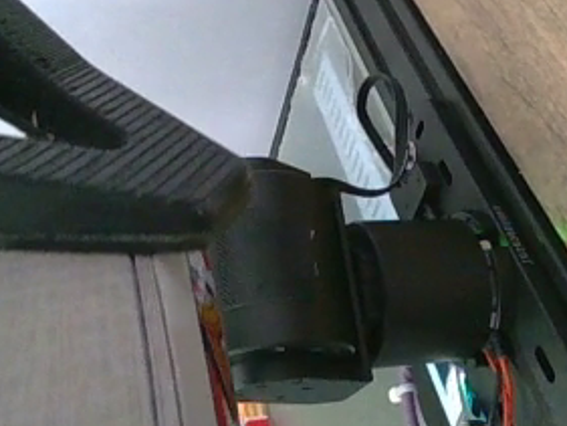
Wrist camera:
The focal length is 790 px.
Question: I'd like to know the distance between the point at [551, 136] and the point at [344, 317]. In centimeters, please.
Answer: 11.3

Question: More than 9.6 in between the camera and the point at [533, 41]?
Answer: Yes.

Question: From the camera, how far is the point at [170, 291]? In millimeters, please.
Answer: 84

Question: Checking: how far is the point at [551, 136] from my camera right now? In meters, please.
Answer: 0.311

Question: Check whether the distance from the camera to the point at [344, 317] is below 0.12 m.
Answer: No.

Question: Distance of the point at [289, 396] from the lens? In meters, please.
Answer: 0.296

